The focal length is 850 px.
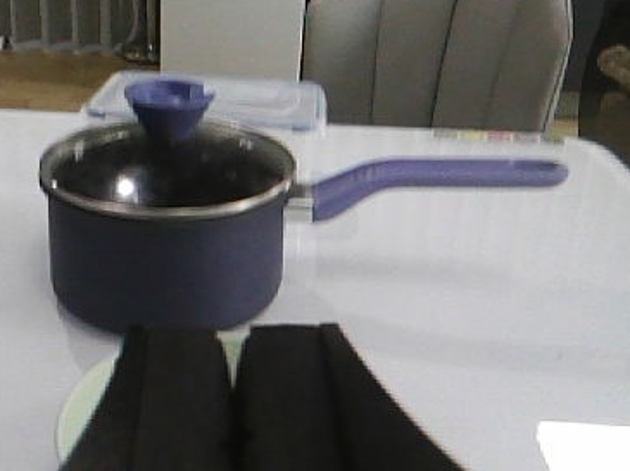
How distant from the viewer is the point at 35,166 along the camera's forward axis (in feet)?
2.55

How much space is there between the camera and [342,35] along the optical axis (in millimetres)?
1683

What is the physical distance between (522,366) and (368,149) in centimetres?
39.1

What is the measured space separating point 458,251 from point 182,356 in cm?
60.7

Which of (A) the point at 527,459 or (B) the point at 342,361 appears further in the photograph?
(A) the point at 527,459

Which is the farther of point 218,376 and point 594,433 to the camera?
point 594,433

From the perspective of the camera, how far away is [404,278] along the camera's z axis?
0.65 metres

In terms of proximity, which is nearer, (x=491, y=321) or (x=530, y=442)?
(x=530, y=442)

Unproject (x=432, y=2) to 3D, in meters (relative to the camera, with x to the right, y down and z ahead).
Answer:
(0.234, -0.465, 1.703)

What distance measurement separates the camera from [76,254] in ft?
1.73

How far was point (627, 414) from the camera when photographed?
1.729 feet

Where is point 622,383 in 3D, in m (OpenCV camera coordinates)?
(0.184, 0.088, 0.556)

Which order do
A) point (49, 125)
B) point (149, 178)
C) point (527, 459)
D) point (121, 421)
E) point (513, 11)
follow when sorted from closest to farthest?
point (121, 421) → point (527, 459) → point (149, 178) → point (49, 125) → point (513, 11)

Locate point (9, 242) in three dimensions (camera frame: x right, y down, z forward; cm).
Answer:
(-23.6, 0.6, 64.0)

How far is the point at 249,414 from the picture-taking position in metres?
0.10

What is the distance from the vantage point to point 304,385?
0.11 m

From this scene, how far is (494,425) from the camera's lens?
0.51 meters

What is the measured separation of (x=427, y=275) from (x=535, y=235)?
0.426 ft

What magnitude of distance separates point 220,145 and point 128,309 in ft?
0.43

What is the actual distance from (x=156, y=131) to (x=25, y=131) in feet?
1.15

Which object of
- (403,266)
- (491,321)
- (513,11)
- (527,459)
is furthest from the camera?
(513,11)

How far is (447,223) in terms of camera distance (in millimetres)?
744

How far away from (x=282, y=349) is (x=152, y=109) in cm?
45.0
